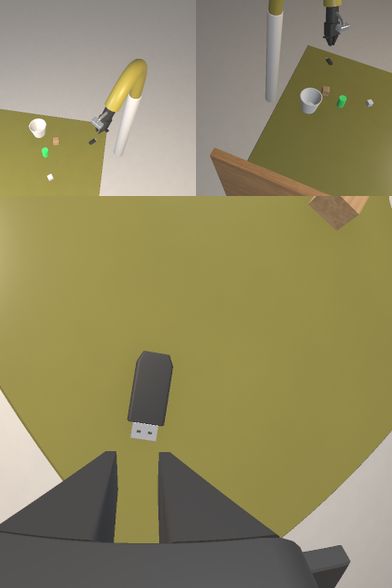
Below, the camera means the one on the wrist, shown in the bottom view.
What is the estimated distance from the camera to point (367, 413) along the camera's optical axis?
220 millimetres

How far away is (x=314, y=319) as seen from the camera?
0.209 metres

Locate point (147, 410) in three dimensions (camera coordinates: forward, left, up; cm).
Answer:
(17.6, 2.6, -1.0)

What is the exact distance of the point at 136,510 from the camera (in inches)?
7.18

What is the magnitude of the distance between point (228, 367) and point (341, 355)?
8.5 centimetres

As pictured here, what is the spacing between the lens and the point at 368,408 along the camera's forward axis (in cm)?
22.0

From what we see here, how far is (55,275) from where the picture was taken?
171 mm

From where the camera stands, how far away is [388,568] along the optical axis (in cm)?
122.6

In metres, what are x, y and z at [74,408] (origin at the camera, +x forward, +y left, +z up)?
(0.174, 0.067, -0.010)

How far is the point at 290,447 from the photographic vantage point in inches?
8.06

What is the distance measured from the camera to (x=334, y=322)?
8.39 inches

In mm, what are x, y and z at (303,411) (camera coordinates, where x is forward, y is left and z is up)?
(207, -70, -13)

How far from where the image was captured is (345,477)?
0.709 ft
